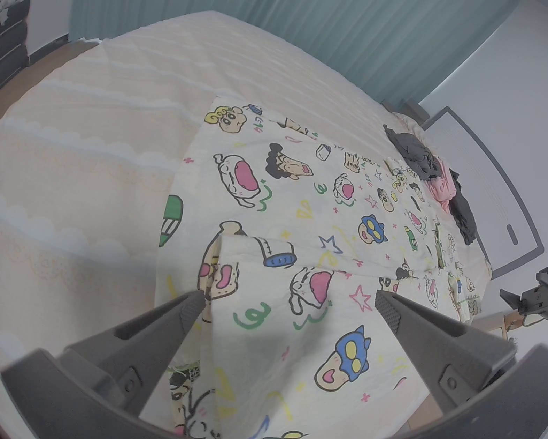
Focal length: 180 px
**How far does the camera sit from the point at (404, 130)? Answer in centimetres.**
From the viewpoint of this photo, the point at (404, 130) is 98.5 centimetres away.

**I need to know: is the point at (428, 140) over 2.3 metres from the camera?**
no

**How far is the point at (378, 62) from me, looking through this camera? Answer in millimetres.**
The depth of the point at (378, 62) is 1043 millimetres.

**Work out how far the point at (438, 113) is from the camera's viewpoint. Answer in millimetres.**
The point at (438, 113) appears at a camera distance of 1166 millimetres.

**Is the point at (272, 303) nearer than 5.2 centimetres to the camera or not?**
no

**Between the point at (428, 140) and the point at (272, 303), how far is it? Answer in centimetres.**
The straight-line distance between the point at (272, 303) and the point at (428, 140) is 158.0 centimetres.

